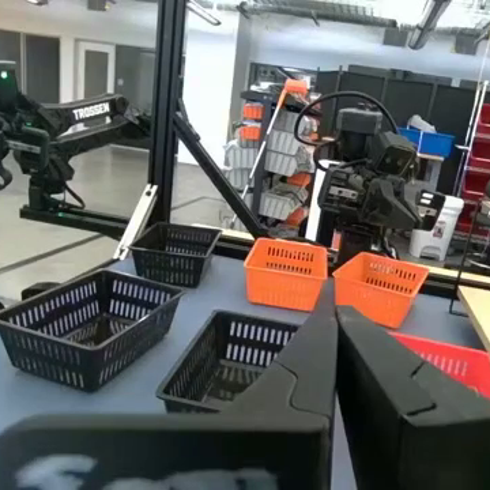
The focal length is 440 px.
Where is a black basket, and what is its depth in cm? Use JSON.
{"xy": [79, 351], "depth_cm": 36.6}
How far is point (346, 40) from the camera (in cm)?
428.9
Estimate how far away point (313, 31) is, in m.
4.319
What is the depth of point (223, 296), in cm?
61.3
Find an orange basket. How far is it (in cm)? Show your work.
Pixel: (270, 279)
Edges: (245, 268), (325, 280)
Span in the image = √((325 − 245)² + (280 − 268)²) = 81 px
Real span ≈ 10.7 cm
Distance from the camera = focal length × real span / span in the image = 440 × 10.7 / 81 = 58.1 cm
